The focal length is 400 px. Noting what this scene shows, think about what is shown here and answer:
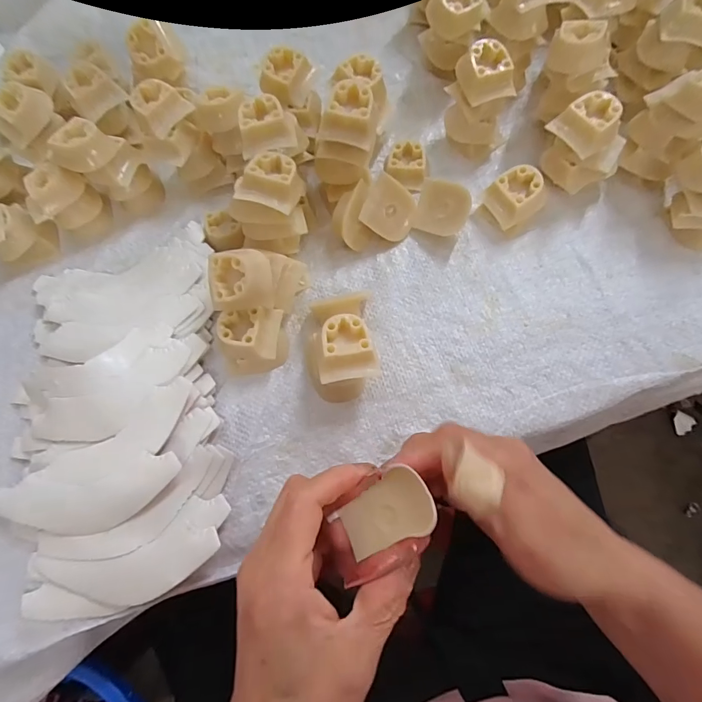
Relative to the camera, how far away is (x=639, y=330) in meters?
0.288

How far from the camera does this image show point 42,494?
251 millimetres

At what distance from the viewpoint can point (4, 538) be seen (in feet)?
0.836

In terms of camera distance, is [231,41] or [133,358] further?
[231,41]

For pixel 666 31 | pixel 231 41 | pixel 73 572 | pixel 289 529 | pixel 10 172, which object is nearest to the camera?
pixel 289 529

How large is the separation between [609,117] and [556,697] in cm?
41.1

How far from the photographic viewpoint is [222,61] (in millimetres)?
399

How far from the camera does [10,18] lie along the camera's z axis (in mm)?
406

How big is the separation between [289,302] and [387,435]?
4.65 inches

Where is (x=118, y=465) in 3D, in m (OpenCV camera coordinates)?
(-0.149, 0.073, 0.254)

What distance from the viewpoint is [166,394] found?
26.6 cm

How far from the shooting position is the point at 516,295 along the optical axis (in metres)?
0.303

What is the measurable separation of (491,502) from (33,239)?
0.382m

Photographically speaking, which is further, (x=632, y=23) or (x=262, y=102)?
(x=632, y=23)

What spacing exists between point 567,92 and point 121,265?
0.382 m

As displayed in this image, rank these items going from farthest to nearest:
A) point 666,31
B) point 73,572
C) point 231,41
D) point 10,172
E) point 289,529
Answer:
point 231,41 > point 10,172 > point 666,31 > point 73,572 > point 289,529

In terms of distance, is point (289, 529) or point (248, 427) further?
point (248, 427)

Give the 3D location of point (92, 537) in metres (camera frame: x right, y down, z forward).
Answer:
(-0.162, 0.117, 0.248)

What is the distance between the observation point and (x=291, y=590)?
6.35 inches

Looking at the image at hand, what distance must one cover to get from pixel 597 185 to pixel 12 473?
1.626ft

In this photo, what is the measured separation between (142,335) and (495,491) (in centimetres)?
25.1

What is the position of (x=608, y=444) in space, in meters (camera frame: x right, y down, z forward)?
(0.618, 0.223, 0.949)

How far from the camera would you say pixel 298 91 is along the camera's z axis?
0.310 m
